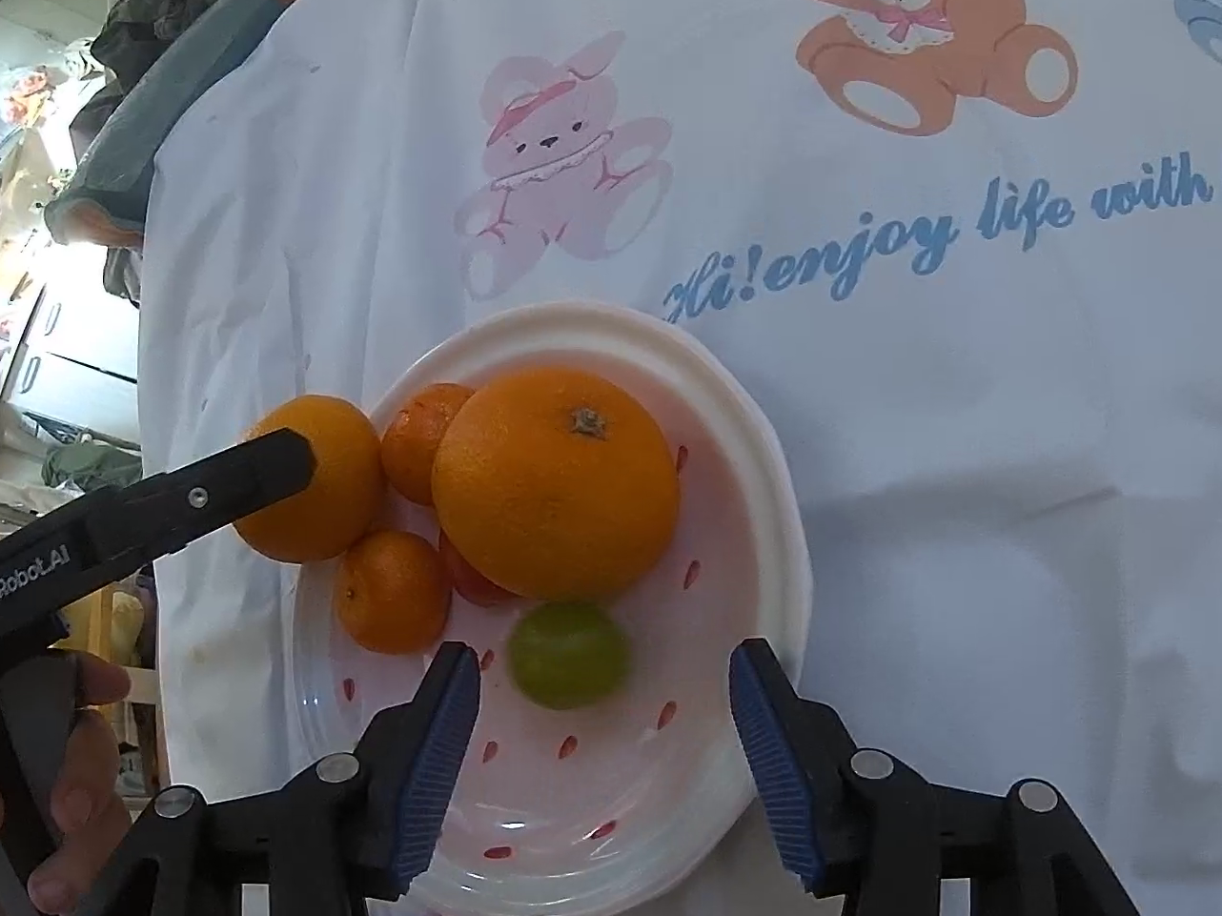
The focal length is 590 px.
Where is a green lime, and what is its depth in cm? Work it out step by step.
Location: (566, 652)
Endpoints: (507, 656), (630, 656)
Span in the image = 630 - 507 = 123 px
True span ≈ 3.3 cm
Distance = focal length * true span / span in the image = 590 * 3.3 / 123 = 15.8 cm
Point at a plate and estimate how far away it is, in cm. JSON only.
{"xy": [577, 815], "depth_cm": 15.6}
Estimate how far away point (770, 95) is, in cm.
16.5
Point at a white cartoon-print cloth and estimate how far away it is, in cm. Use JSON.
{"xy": [1043, 282], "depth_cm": 11.1}
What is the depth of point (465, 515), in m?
0.140
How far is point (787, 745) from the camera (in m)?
0.078
